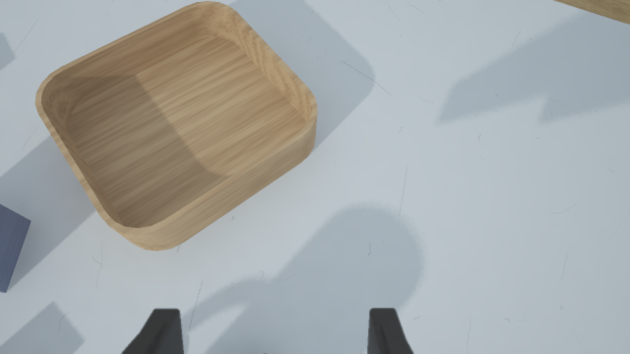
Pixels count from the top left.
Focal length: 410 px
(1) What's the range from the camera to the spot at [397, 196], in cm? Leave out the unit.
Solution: 29.0
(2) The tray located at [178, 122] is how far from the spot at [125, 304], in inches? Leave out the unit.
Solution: 5.2
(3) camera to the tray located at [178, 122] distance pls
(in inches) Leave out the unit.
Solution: 12.0
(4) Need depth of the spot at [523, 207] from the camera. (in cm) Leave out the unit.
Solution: 28.9
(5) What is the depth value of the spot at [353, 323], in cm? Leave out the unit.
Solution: 25.2
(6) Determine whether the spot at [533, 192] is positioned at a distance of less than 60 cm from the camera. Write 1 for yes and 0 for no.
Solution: 1
